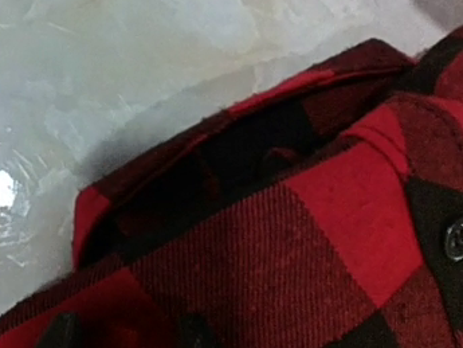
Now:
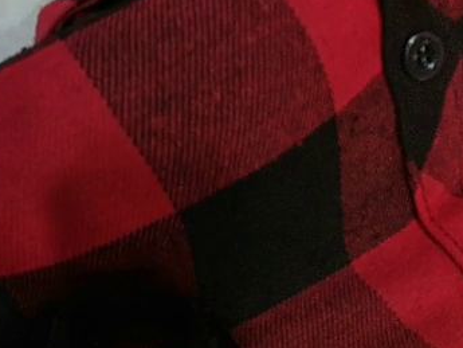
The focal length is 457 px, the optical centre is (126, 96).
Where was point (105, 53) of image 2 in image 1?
moved
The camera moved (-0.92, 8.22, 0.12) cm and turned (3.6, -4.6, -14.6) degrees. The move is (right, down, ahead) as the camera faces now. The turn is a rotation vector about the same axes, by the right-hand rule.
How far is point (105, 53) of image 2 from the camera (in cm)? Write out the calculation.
Match in image 1: it moved, so can't triangulate
Depth by eye ~ 7.5 cm
